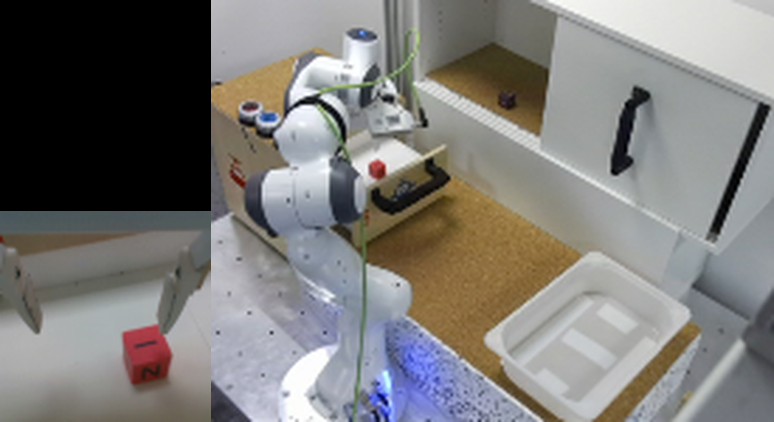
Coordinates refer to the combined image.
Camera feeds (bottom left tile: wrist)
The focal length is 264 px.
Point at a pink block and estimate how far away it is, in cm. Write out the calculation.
Location: (144, 352)
Edge pixels: (141, 330), (152, 377)
Size in the image = sqrt((152 - 141)^2 + (377 - 330)^2) = 48 px
Real size ≈ 4.1 cm
Distance = focal length * real size / size in the image = 264 * 4.1 / 48 = 22.5 cm
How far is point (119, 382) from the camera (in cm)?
24.0
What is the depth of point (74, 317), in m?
0.286
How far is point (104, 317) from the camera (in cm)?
28.4
